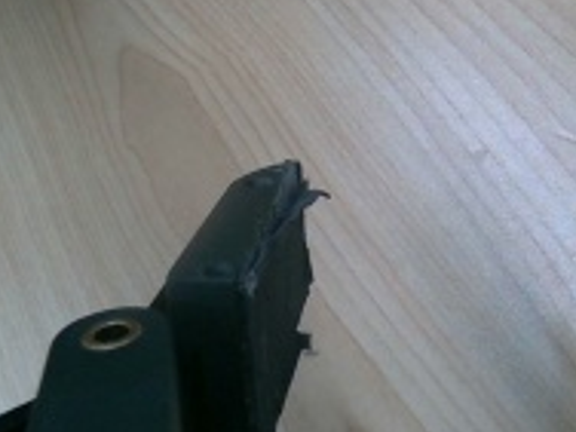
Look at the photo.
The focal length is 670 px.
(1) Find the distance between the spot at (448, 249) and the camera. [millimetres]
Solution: Somewhere near 150 millimetres.
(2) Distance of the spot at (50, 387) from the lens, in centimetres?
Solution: 6.7 centimetres from the camera.
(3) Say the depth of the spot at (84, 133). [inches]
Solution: The depth is 7.7 inches.
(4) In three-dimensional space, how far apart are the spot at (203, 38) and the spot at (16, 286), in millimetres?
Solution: I'd say 82 millimetres.
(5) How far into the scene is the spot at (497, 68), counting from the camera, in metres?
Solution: 0.164 metres, roughly.
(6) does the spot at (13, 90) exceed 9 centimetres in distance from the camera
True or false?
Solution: True.
